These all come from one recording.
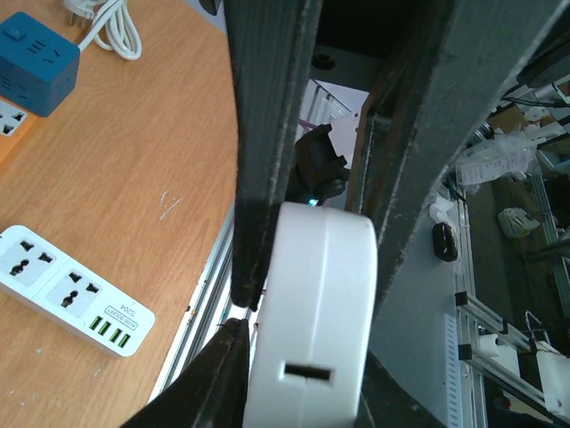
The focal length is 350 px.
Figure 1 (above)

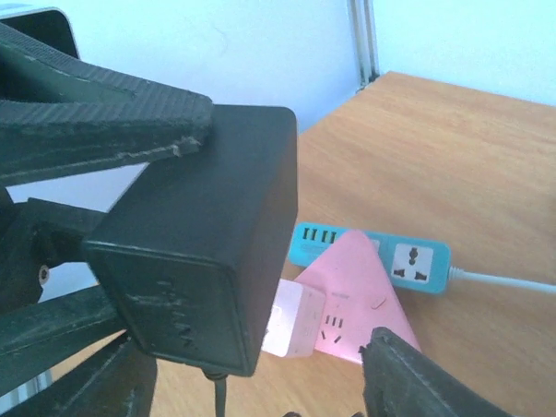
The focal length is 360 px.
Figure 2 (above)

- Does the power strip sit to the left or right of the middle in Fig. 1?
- Left
